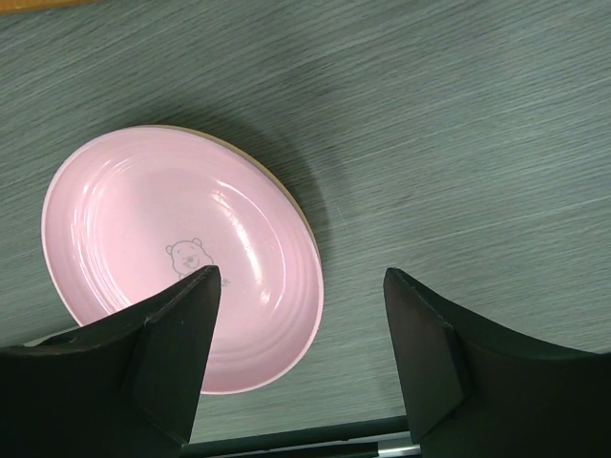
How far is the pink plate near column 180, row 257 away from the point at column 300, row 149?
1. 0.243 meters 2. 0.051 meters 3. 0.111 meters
3
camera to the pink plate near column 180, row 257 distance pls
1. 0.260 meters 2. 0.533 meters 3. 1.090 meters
1
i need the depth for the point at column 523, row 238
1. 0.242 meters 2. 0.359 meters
1
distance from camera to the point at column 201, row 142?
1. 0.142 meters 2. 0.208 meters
2
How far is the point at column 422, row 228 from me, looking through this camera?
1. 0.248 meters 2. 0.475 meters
1
